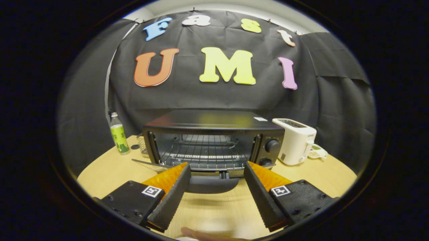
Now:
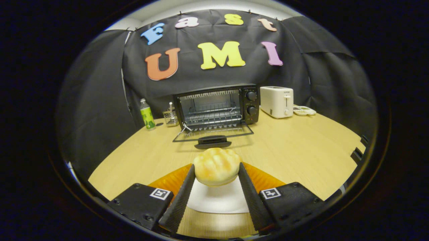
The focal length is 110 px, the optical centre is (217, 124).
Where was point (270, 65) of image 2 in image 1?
[284, 88]
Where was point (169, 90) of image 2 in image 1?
[154, 103]
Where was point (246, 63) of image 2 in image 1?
[256, 81]
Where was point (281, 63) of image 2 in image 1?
[296, 87]
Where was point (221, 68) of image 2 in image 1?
[225, 83]
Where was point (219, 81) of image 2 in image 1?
[219, 101]
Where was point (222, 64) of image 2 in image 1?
[227, 78]
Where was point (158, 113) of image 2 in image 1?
[138, 128]
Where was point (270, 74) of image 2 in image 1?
[282, 100]
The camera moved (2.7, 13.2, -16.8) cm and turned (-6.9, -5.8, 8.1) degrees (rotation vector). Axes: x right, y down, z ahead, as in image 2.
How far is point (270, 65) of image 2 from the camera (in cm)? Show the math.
Match in image 1: (284, 88)
Lens distortion: too large to triangulate
Estimated depth ≈ 68.8 cm
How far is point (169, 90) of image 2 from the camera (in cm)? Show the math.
Match in image 1: (154, 103)
Lens distortion: too large to triangulate
Estimated depth ≈ 73.7 cm
